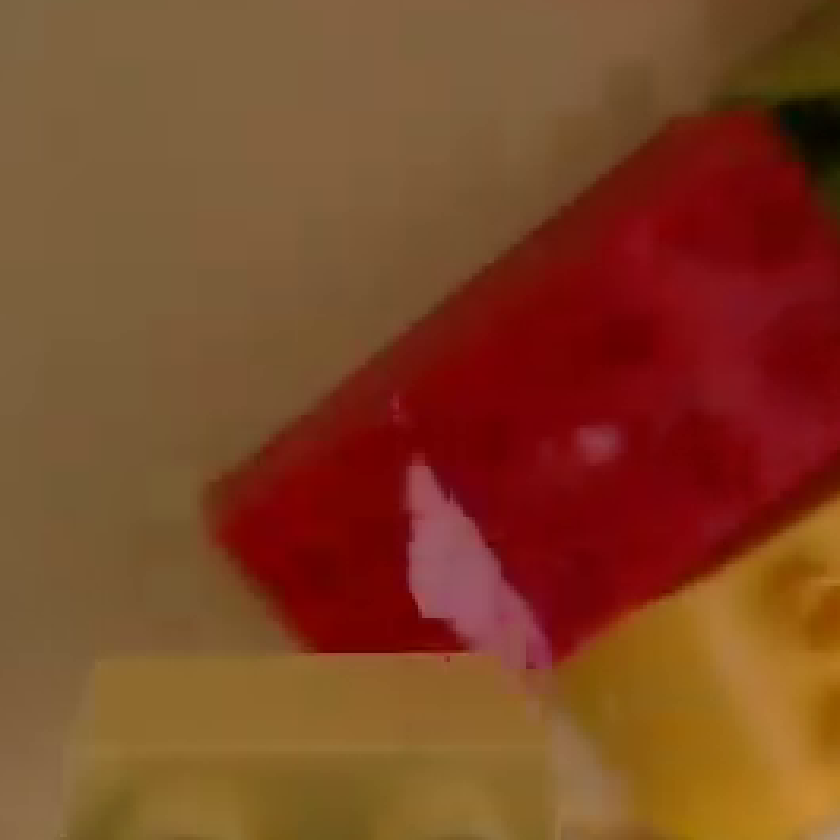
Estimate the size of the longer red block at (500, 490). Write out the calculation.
Physical size ≈ 6.4 cm
Edges: (308, 642), (836, 226)
Size in pixels = √((836 - 308)² + (642 - 226)²) = 672 px
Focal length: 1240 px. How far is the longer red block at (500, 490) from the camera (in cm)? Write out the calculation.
Depth = focal length × physical size / size in pixels = 1240 × 6.4 / 672 = 11.8 cm
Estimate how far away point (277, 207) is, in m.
0.131
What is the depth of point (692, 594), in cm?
12.3
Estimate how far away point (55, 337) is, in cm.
13.2
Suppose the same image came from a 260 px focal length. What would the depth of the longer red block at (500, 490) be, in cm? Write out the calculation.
Depth = focal length × physical size / size in pixels = 260 × 6.4 / 672 = 2.5 cm
